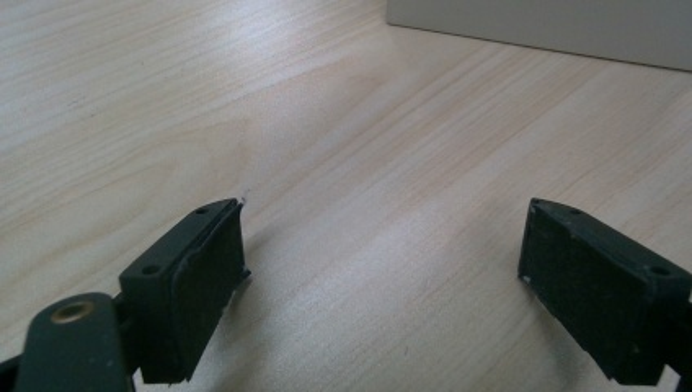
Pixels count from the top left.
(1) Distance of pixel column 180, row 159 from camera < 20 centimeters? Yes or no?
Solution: Yes.
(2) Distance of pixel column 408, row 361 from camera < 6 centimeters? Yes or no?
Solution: No.
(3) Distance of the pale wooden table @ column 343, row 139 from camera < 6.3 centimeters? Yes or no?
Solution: No.
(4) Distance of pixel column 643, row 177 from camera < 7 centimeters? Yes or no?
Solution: No.
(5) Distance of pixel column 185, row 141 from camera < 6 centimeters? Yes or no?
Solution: No.
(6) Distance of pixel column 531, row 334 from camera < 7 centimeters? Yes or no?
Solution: No.
